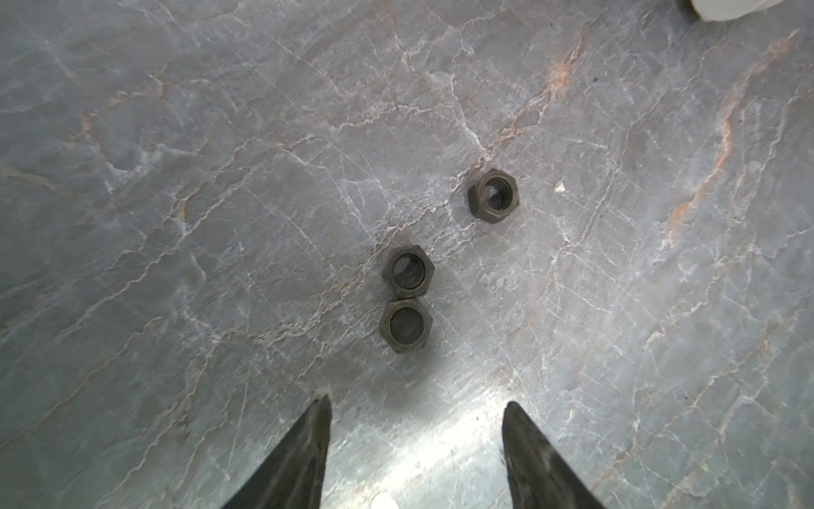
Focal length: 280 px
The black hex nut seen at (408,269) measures 0.9in across.
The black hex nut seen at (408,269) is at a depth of 5.0in.
